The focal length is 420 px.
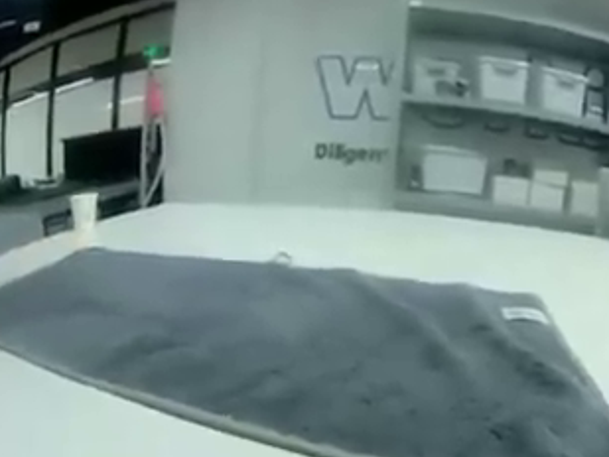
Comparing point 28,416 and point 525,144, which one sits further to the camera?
point 525,144

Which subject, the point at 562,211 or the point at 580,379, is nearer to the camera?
the point at 580,379

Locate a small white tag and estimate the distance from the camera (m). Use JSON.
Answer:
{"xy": [521, 312], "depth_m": 0.399}

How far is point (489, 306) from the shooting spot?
16.15 inches

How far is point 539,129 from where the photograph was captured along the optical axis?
2.484 meters

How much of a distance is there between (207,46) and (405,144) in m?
1.583

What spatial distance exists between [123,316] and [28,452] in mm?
206

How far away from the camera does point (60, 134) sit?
392.9 centimetres

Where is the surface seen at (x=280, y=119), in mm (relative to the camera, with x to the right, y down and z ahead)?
(-182, -778, 2887)

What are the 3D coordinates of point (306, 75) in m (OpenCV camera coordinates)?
(-0.017, -1.082, 2.805)

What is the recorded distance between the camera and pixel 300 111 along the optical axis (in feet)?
9.379

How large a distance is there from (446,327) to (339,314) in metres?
0.103

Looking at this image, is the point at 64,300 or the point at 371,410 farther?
the point at 64,300

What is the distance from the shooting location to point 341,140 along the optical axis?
284.6 cm

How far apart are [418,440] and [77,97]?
15.298 ft

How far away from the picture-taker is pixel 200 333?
0.353m

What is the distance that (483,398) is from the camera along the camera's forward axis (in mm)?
241

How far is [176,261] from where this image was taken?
0.568 m
